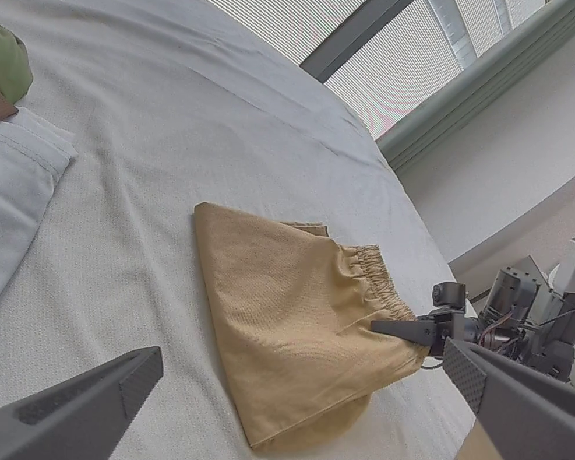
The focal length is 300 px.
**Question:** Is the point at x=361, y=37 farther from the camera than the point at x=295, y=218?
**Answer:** Yep.

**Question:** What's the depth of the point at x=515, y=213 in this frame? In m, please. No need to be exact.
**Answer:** 1.6

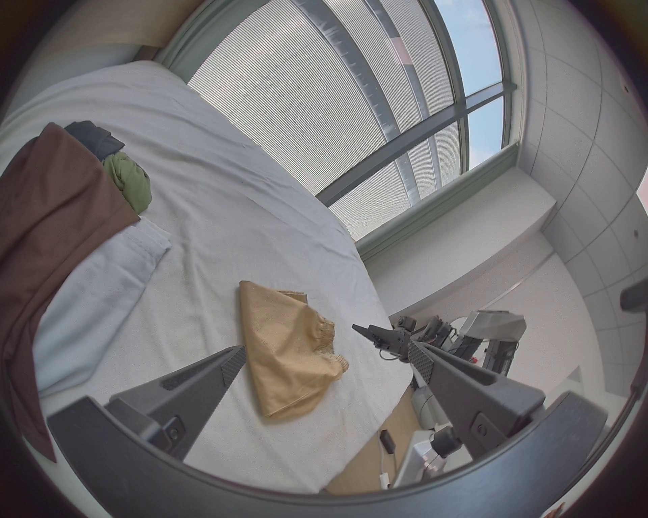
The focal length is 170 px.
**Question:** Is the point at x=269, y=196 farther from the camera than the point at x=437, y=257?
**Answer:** Nope.

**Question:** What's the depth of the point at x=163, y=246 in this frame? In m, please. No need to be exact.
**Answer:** 0.2

